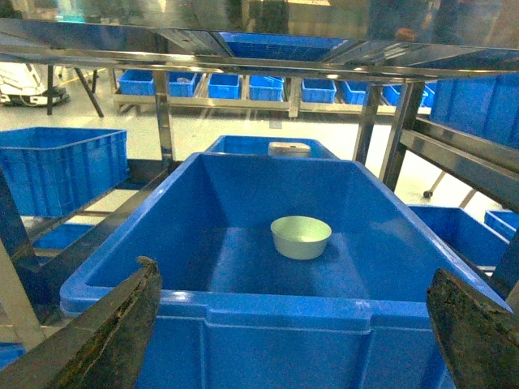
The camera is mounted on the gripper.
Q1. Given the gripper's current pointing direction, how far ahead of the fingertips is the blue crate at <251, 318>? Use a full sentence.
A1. The forward distance from the fingertips along the tool axis to the blue crate at <251, 318> is 8.6 cm.

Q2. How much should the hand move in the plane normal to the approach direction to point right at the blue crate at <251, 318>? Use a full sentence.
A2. To center the blue crate at <251, 318> on the tool axis, the gripper moves 2.2 cm to the left and 12.3 cm down.

